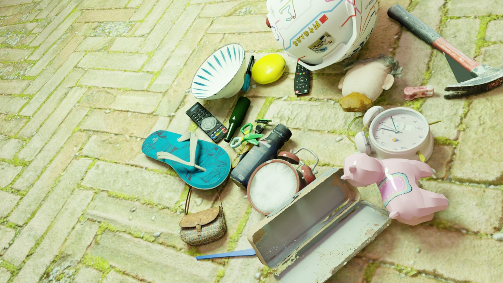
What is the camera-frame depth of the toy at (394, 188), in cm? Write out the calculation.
Edge pixels: (350, 183), (445, 197)
Actual span across the line of sight: about 15.8 cm
Span in pixels = sqrt((445 - 350)^2 + (197 - 183)^2) = 96 px
Focal length: about 360 px
Distance from the camera = focal length * actual span / span in pixels = 360 * 15.8 / 96 = 59.2 cm
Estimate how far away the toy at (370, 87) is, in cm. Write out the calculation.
Edge pixels: (340, 106), (392, 56)
Actual span across the line of sight: about 15.1 cm
Span in pixels = sqrt((392 - 340)^2 + (106 - 56)^2) = 72 px
Distance from the camera = focal length * actual span / span in pixels = 360 * 15.1 / 72 = 75.5 cm
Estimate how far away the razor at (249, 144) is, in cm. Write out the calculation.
Edge pixels: (270, 119), (232, 168)
Actual span across the line of sight: about 13.9 cm
Span in pixels = sqrt((270 - 232)^2 + (168 - 119)^2) = 62 px
Distance from the camera = focal length * actual span / span in pixels = 360 * 13.9 / 62 = 80.7 cm
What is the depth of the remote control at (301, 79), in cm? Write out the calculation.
Edge pixels: (299, 64), (297, 95)
Actual span across the line of sight: about 7.7 cm
Span in pixels = sqrt((299 - 297)^2 + (95 - 64)^2) = 31 px
Distance from the camera = focal length * actual span / span in pixels = 360 * 7.7 / 31 = 89.4 cm
